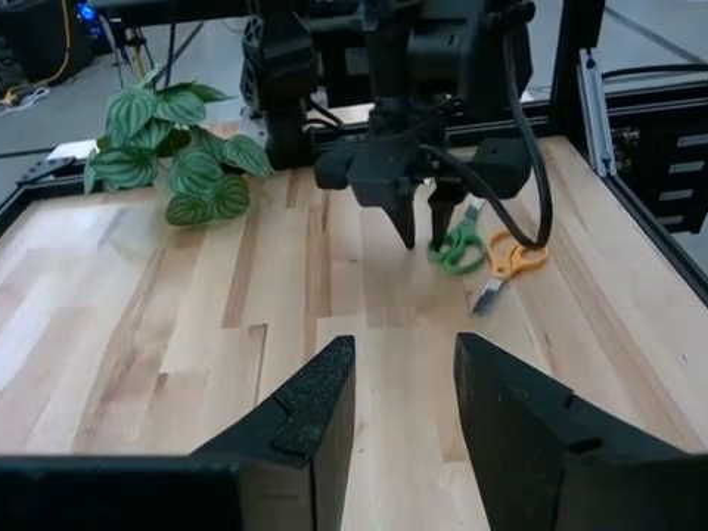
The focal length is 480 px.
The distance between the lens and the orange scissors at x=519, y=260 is 44.0 cm.
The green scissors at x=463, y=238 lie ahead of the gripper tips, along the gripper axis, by 35.6 cm.
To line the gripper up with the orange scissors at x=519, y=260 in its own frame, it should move 13.5 cm right and 8.6 cm down.
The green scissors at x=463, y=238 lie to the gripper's right.
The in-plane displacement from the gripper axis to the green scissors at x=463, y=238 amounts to 8.9 cm right and 7.6 cm down.
